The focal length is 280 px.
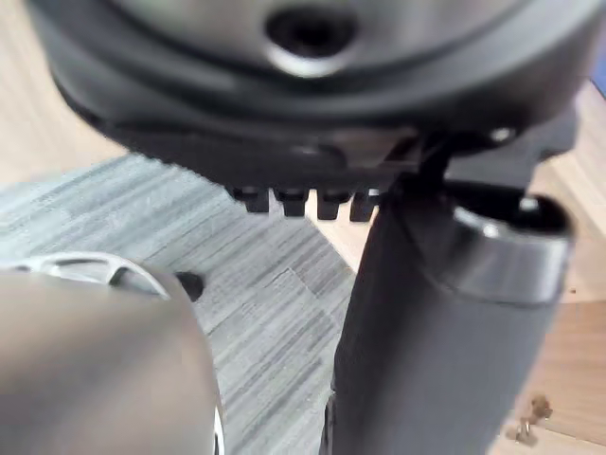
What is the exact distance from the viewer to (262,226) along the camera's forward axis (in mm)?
610

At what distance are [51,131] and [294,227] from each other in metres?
0.417

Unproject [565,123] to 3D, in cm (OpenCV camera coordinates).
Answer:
(4.7, -2.2, 5.2)

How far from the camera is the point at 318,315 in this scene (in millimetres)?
613

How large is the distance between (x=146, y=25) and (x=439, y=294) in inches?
2.45

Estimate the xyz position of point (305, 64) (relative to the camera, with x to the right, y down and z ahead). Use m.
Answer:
(-0.001, -0.027, 0.043)

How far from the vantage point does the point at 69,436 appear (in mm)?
130

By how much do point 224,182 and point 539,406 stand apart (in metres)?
0.723

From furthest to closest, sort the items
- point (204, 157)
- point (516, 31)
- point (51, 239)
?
point (51, 239) > point (204, 157) > point (516, 31)

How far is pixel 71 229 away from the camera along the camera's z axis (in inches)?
19.65

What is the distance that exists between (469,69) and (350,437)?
0.261 ft

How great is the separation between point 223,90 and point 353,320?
5.4cm

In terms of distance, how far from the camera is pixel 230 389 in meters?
0.536

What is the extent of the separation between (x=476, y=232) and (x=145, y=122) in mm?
62

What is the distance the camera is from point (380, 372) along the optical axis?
57 mm

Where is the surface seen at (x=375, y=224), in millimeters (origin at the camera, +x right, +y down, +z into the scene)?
(13, -4, 62)

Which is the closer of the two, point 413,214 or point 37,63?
point 413,214

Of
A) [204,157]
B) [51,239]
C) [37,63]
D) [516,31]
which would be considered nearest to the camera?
[516,31]

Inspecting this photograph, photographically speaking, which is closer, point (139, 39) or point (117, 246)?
point (139, 39)

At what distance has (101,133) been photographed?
0.061 metres

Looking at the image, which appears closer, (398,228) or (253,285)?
(398,228)

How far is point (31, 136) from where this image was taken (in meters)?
0.355

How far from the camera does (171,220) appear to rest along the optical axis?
554 mm
